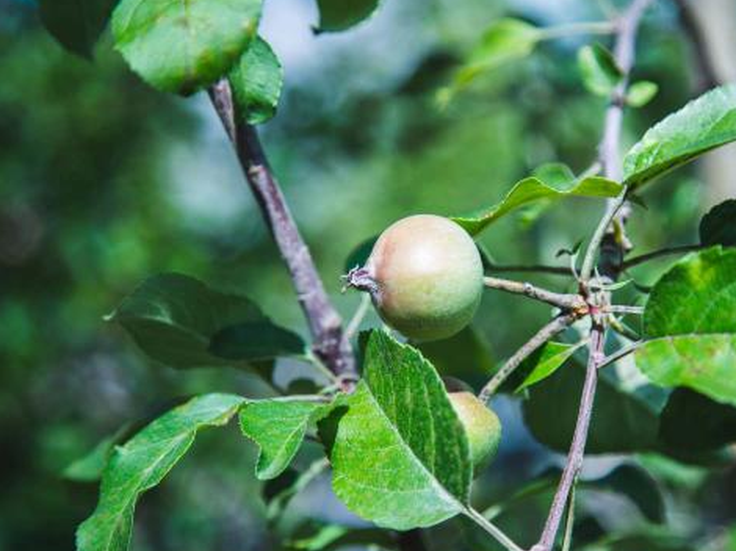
Q1. Along the viewing direction, how far away is pixel x=442, y=313?
A1. That's 380 mm.

Q2. If I'm looking through this camera, how far away is the green leaf seen at x=722, y=126?
A2. The green leaf seen at x=722, y=126 sits about 373 mm away.

Q3. What is the distance between the thin twig seen at x=303, y=276 and pixel x=279, y=415, measured point to point?
A3. I'd say 62 mm.

